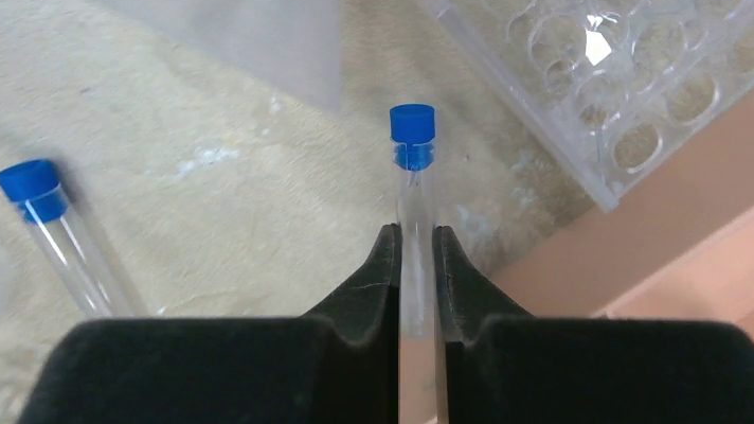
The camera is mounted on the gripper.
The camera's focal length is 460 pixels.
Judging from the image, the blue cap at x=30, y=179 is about 2cm long.
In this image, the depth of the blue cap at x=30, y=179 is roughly 13cm.
